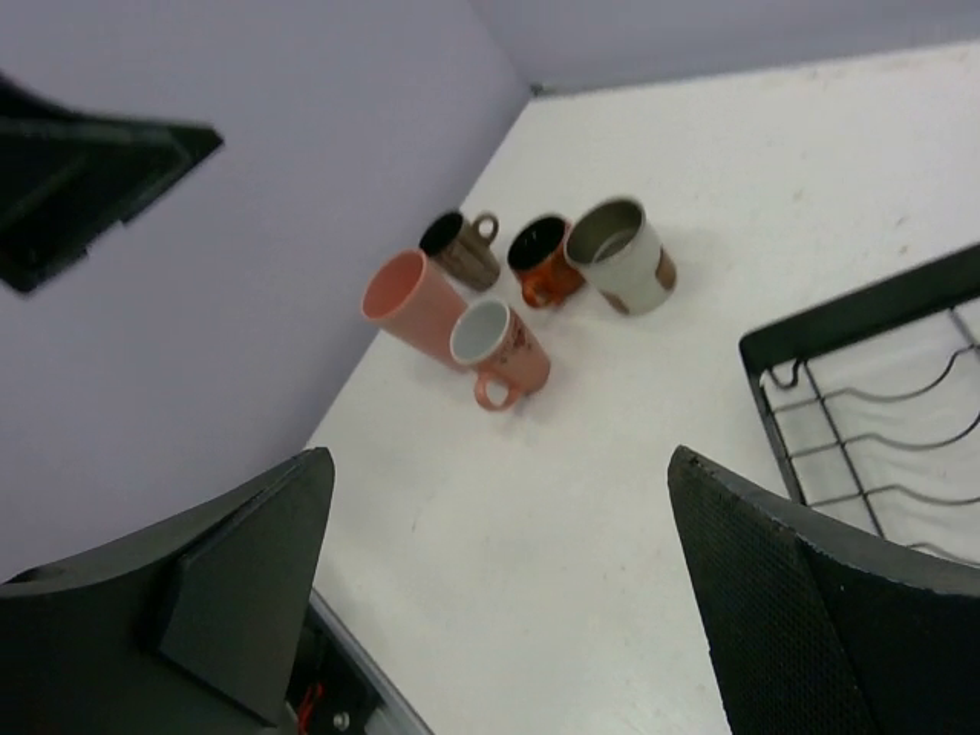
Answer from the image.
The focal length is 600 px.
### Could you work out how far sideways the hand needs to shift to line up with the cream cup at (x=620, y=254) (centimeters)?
9.7 to the right

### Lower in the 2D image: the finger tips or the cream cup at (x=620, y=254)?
the finger tips

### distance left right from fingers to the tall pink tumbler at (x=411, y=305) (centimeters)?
8.5 to the left

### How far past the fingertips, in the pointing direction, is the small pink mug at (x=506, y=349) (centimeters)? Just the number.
27.5

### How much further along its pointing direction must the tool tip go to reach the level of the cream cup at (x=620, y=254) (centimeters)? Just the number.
30.8

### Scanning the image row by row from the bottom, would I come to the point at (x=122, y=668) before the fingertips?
yes

